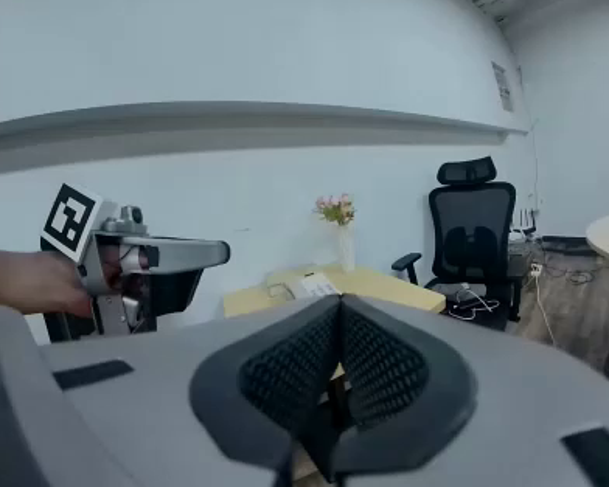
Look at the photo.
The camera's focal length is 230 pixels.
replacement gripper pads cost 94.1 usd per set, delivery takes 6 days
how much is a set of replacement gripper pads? 94.1 usd
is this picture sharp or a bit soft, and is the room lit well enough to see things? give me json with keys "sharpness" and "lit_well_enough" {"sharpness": "a bit soft", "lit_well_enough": true}
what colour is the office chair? black
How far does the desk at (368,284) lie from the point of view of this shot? About 89.4 centimeters.
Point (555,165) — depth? About 175.9 centimeters.
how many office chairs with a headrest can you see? just one
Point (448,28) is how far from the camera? About 116.5 centimeters.
